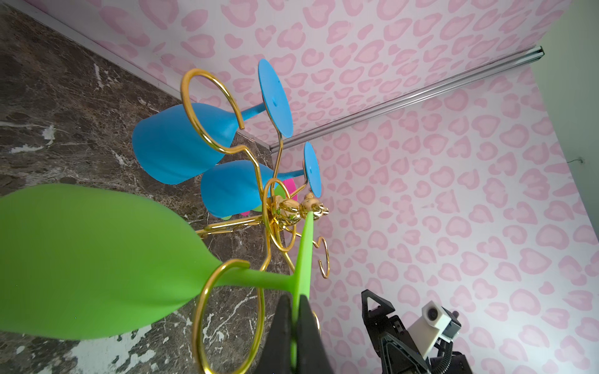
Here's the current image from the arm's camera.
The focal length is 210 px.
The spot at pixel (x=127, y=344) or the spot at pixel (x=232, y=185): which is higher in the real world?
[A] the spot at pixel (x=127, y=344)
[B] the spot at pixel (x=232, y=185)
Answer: B
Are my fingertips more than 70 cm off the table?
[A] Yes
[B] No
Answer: B
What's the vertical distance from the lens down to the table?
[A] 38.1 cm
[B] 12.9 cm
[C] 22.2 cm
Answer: A
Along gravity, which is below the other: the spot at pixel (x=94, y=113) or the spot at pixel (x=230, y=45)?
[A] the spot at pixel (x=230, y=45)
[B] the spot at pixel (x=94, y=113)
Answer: B
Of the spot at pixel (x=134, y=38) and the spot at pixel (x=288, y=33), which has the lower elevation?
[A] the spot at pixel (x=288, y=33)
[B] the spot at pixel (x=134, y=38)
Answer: B
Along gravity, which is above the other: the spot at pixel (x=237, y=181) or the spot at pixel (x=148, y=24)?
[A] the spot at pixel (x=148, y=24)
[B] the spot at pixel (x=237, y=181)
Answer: B
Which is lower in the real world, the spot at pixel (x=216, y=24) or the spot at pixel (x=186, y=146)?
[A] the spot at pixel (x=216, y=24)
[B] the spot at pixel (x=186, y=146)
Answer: A
